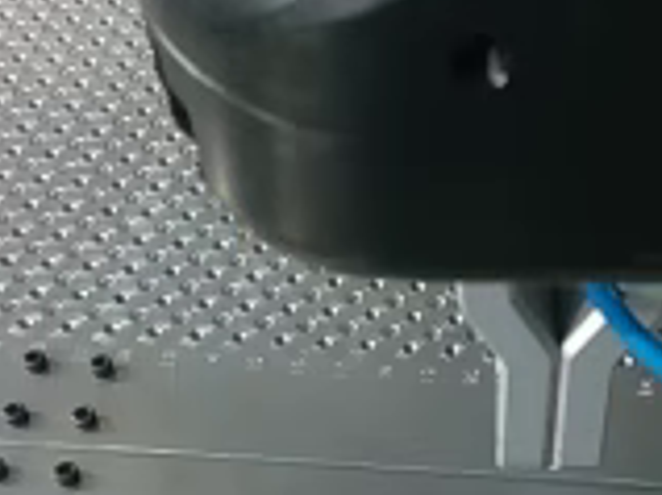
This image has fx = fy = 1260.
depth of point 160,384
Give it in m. Roughly 0.578 m.
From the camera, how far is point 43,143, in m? Close to 0.704 m.
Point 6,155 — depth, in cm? Looks like 69.8 cm.
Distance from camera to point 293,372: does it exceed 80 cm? No
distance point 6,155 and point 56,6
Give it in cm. I'd say 13.8 cm.
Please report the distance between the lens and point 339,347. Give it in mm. That's 587 mm.
